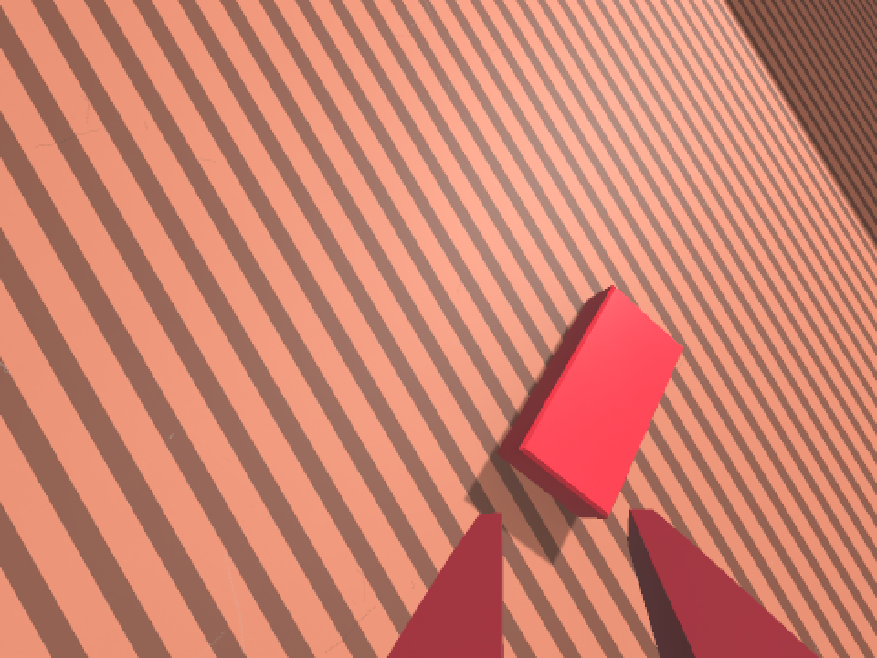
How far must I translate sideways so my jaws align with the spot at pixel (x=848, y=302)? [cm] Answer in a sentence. The left-right offset of the spot at pixel (x=848, y=302) with respect to the end effector is 19.0 centimetres to the right.
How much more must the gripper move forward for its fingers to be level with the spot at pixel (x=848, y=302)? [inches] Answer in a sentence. Along the tool axis, the spot at pixel (x=848, y=302) sits beyond the tool tip by 8.3 inches.
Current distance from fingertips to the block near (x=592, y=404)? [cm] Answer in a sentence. The Euclidean distance from the gripper fingertips to the block near (x=592, y=404) is 8.7 centimetres.
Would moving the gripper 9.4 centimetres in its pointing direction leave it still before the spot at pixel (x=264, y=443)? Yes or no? No.
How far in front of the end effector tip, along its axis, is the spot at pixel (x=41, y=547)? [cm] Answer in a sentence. Ignoring sideways offset, the spot at pixel (x=41, y=547) is ahead of the fingertips along the tool axis by 2.2 centimetres.
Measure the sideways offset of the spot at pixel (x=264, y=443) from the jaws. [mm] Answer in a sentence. Lining my fingers up with the spot at pixel (x=264, y=443) takes a sideways move of 82 millimetres to the left.
